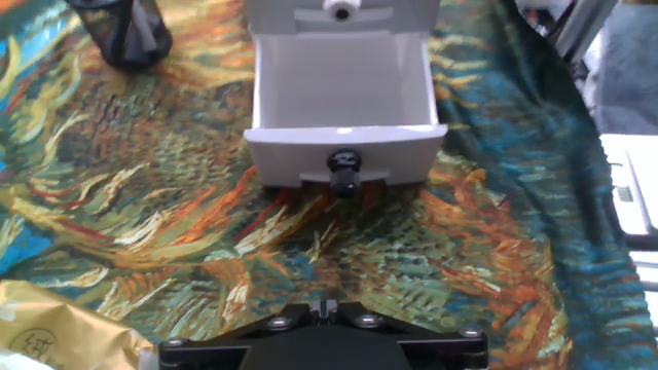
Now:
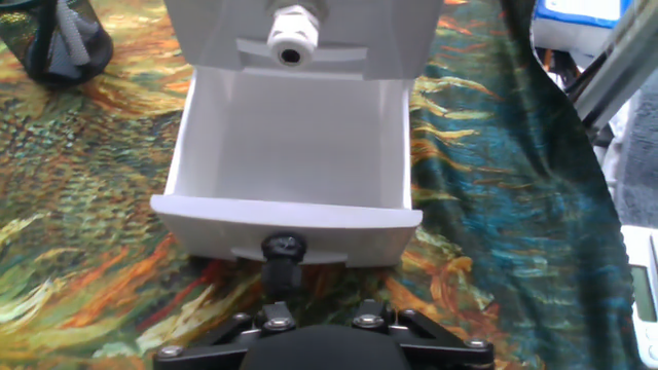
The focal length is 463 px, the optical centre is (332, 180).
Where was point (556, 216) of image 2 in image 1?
[549, 134]
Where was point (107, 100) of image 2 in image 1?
[176, 77]
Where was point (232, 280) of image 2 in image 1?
[299, 201]
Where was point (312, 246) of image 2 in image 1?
[365, 160]
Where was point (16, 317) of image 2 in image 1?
[138, 239]
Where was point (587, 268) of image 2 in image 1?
[576, 169]
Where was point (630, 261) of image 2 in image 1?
[609, 160]
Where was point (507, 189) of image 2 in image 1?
[508, 118]
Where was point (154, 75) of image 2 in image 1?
[210, 55]
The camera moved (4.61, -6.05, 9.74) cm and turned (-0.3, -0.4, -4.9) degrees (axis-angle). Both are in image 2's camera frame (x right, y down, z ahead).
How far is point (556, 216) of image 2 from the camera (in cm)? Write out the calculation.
In image 1: (549, 134)
Lens distortion: small
Corrected for the turn = (549, 134) rotated by (0.3, 0.4, 4.9) degrees = (556, 150)
Parallax in y = 150 - 216 = -66 px
Pixels from centre = 150 - 180 = -30 px
Depth = (focal length * move down - pixels from centre * move ahead) / parallax = (463 * (-6.05) - (-30) * 9.74) / (-66) = (-2801.15 - (-292.2)) / (-66) = -2508.95 / (-66) = 38.0 cm
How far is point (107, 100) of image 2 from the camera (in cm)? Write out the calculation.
In image 1: (176, 77)
Lens distortion: small
Corrected for the turn = (176, 77) rotated by (0.3, 0.4, 4.9) degrees = (189, 62)
Parallax in x = 189 - 107 = 82 px
Pixels from centre = 189 - 332 = -143 px
Depth = (focal length * move right - pixels from centre * move ahead) / parallax = (463 * 4.61 - (-143) * 9.74) / 82 = (2134.43 - (-1392.82)) / 82 = 3527.25 / 82 = 43.0 cm
